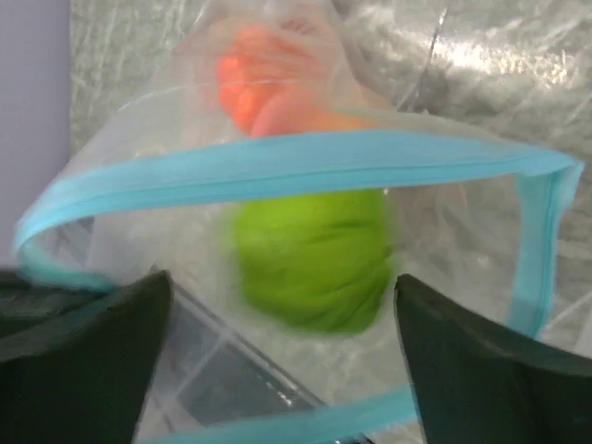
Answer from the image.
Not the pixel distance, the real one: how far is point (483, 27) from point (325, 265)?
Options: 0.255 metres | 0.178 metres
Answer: 0.178 metres
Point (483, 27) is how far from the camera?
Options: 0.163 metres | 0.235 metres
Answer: 0.235 metres
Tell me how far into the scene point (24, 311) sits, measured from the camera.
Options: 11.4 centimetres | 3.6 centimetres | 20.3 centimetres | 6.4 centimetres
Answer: 11.4 centimetres
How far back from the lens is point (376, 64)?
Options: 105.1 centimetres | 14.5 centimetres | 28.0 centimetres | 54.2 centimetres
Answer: 28.0 centimetres
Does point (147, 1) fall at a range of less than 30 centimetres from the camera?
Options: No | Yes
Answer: No
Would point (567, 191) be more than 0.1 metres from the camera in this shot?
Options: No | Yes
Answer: Yes
